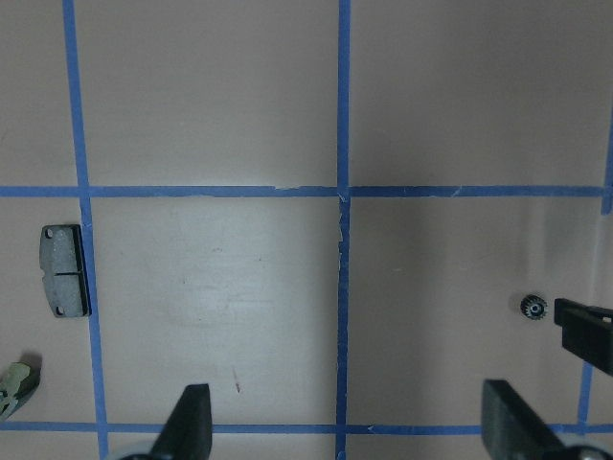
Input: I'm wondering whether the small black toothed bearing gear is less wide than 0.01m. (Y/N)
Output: N.
